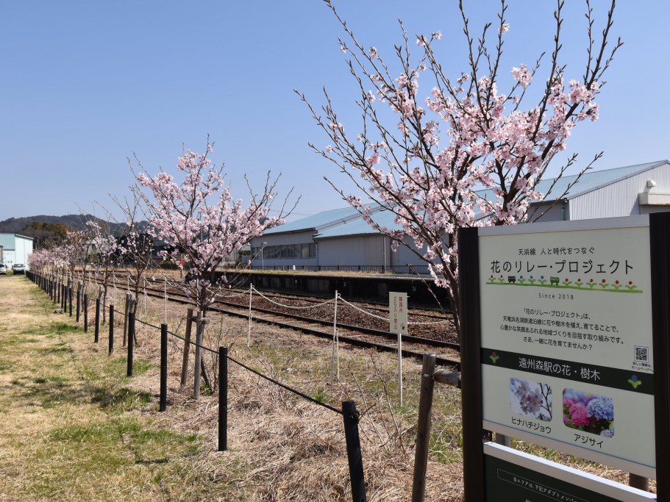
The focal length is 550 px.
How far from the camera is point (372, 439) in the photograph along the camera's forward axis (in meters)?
5.34

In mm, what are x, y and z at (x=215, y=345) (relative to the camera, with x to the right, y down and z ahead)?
(-2263, 1792, 10460)

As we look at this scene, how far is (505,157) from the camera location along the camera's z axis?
165 inches

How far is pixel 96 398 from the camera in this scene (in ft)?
27.9

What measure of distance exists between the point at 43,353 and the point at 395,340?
27.4ft

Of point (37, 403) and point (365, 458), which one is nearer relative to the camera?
point (365, 458)

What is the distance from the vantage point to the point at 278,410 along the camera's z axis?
669cm

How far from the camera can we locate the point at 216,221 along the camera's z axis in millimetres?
10805

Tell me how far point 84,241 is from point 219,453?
27.8m

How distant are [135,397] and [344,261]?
34.0 meters

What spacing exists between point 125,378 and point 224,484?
5273mm

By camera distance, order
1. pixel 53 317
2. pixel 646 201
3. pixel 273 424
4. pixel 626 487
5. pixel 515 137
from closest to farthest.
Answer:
pixel 626 487
pixel 515 137
pixel 273 424
pixel 53 317
pixel 646 201

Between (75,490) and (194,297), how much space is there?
4493mm

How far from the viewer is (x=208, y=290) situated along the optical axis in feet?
32.1

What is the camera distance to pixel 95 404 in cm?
822

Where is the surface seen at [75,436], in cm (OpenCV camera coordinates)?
(-316, 226, 677)

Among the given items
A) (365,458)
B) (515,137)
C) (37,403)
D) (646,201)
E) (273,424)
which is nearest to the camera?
(515,137)

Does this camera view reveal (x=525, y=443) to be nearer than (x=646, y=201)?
Yes

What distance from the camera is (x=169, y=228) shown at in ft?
35.2

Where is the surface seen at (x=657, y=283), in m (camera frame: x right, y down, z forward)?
(1.30, 0.13, 2.20)

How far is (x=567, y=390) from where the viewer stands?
250cm

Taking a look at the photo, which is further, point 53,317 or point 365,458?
point 53,317

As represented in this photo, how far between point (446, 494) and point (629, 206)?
30624 mm
